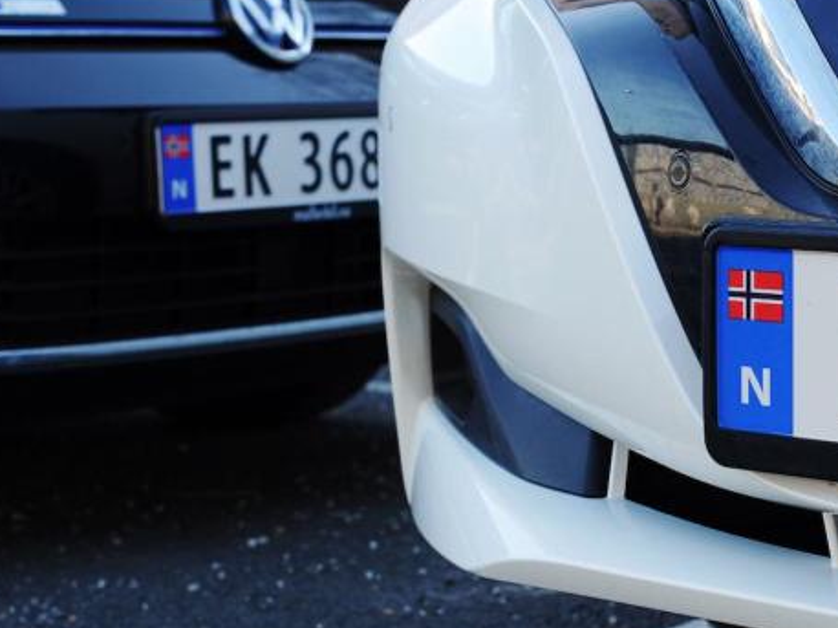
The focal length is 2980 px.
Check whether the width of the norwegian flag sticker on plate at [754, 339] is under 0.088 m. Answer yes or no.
Yes.

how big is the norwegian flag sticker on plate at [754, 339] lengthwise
Roughly 0.12 m.

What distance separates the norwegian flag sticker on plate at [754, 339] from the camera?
Roughly 1.90 m.

